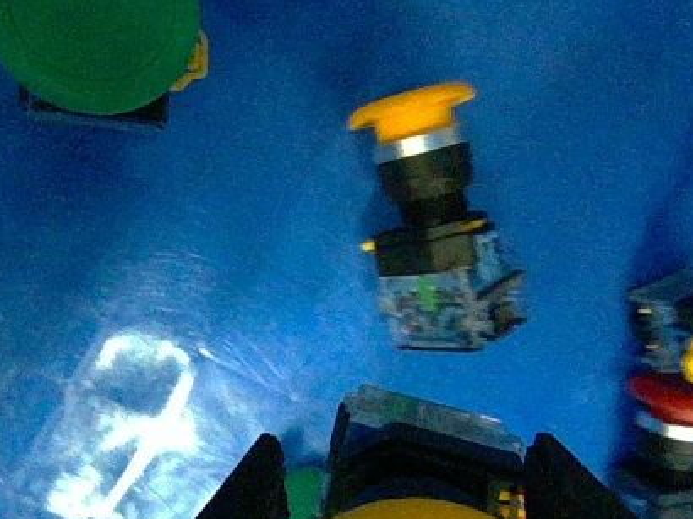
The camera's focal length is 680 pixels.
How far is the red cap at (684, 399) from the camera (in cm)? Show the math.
Actual size: about 1.4 cm
Edge pixels: (682, 423), (687, 383)
Size in pixels = sqrt((687 - 682)^2 + (423 - 383)^2) = 40 px
Distance from the camera = focal length * actual size / size in pixels = 680 * 1.4 / 40 = 23.8 cm
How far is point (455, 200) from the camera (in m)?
0.193
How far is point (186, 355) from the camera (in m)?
0.201
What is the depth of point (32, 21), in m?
0.115
